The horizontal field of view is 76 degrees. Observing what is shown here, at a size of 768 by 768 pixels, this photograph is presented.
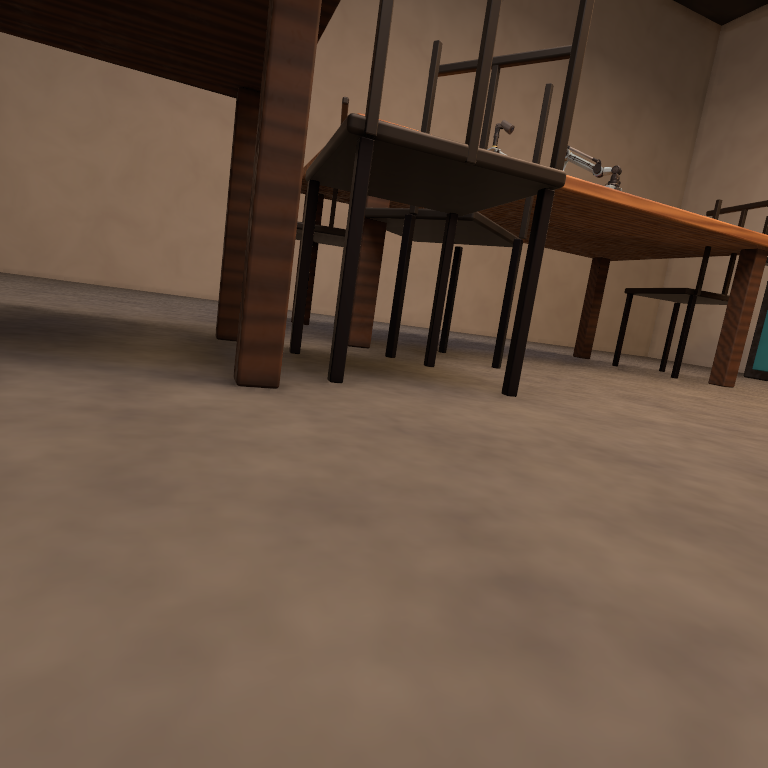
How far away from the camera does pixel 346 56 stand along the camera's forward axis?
15.629 feet

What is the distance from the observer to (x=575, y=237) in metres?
2.89

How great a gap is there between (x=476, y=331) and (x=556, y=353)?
2.14m

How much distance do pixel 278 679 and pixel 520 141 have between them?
6.33 meters

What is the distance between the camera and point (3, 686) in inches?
7.27

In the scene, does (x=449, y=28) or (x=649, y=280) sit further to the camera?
(x=649, y=280)

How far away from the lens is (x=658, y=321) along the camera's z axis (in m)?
6.84

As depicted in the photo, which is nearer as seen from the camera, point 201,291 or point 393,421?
point 393,421

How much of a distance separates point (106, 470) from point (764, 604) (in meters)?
0.49

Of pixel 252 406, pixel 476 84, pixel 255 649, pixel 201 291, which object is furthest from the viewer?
pixel 201 291

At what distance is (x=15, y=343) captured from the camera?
904mm

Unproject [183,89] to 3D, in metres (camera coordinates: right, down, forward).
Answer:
(-1.767, -2.595, 4.334)

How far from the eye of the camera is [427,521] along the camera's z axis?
0.39 meters

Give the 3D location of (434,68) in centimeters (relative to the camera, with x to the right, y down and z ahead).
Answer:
(15.1, -94.3, 147.1)

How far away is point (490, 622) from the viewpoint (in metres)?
0.27

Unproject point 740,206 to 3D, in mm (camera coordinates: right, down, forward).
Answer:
(1939, -965, 2675)

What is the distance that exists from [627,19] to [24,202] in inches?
264.03

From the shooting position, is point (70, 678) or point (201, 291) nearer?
point (70, 678)

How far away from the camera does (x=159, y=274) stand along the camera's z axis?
454.8 centimetres

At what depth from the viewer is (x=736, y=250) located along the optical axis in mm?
2620

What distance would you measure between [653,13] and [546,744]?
26.205ft

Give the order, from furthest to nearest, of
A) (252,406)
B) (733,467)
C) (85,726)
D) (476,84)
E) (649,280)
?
1. (649,280)
2. (476,84)
3. (733,467)
4. (252,406)
5. (85,726)

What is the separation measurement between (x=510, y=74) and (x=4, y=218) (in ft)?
16.85
